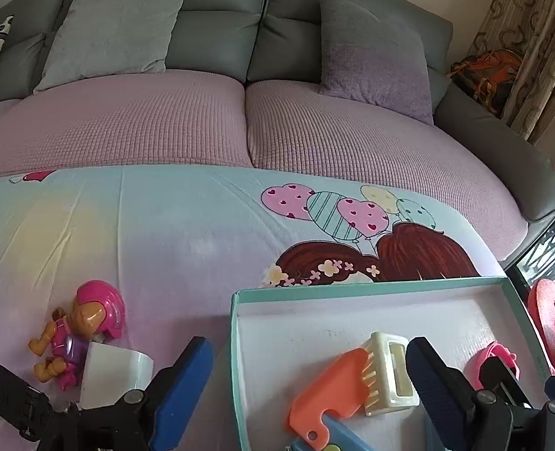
depth from camera for the cartoon-print bedsheet at pixel 151,235
Answer: 222 mm
Depth check: is the clip at pixel 387,372 in front of the spot at 204,206 from the camera's point of view? Yes or no?
Answer: Yes
Measure the orange knife at pixel 330,393 to the cartoon-print bedsheet at pixel 151,235, straight line.
Answer: 186 mm
Please report the distance between the lens and the orange knife at pixel 330,393.
Answer: 135 mm
